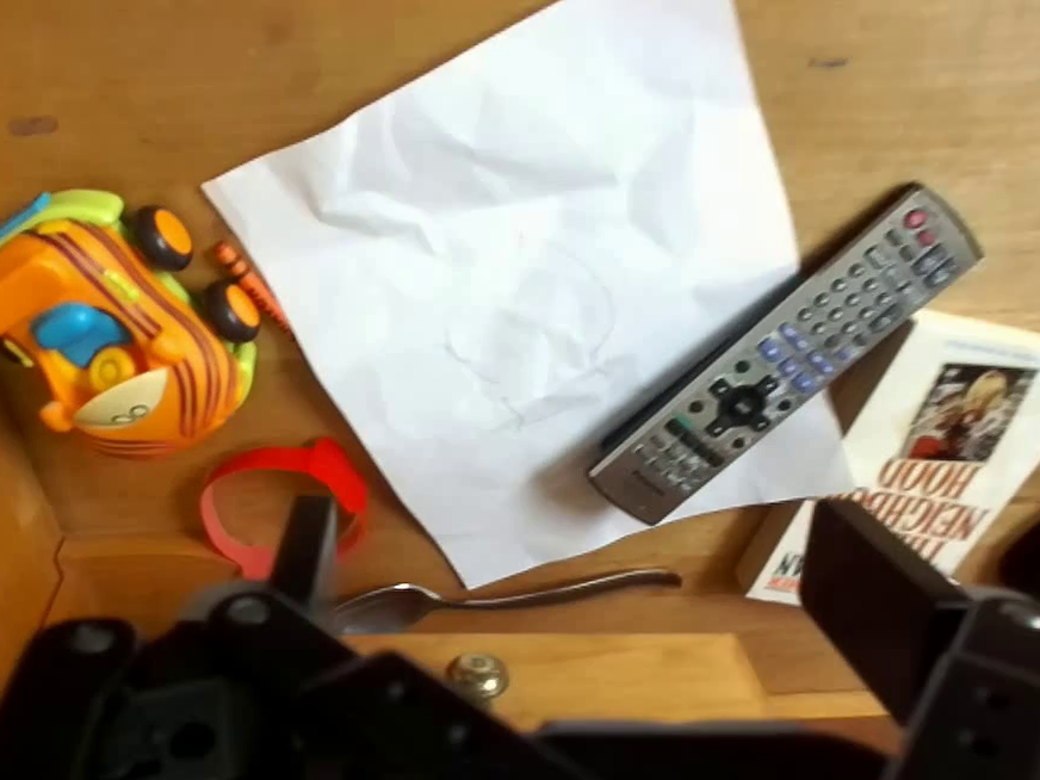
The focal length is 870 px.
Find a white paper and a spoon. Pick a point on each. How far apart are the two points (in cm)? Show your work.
White paper: pixel (519, 240), depth ≈ 37.2 cm
Spoon: pixel (387, 610), depth ≈ 51.3 cm
Difference in the image plane ≈ 19.5 cm
Depth difference = 51.3 - 37.2 = 14.1 cm
Distance = sqrt(difference in the image plane^2 + depth difference^2) = sqrt(19.5^2 + 14.1^2) = 24.1 cm
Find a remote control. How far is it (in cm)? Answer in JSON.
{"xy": [715, 413], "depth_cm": 40.9}
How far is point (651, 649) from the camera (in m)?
0.333
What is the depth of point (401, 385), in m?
0.413
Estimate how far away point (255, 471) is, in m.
0.458
